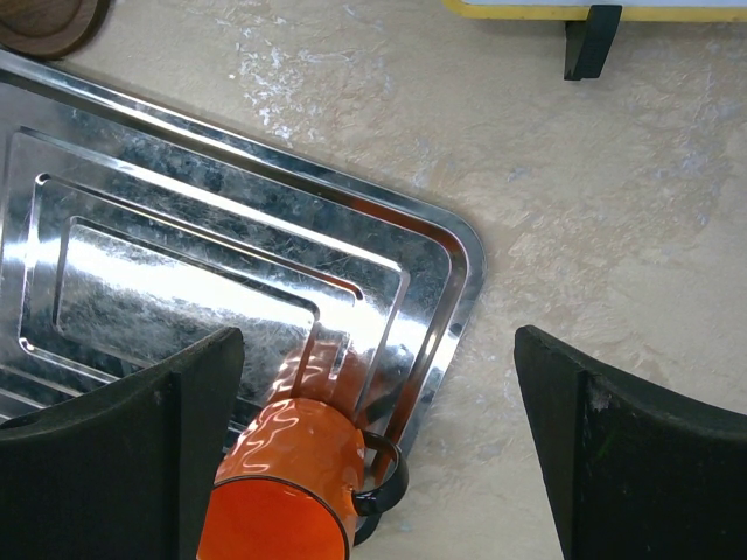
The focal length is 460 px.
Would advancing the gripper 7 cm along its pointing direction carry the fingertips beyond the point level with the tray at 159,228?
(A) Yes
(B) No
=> (B) No
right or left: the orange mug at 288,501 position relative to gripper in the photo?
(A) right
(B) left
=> (B) left
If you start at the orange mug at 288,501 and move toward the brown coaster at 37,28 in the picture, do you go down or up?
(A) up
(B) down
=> (A) up
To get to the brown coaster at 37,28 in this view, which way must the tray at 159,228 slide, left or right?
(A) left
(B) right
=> (A) left
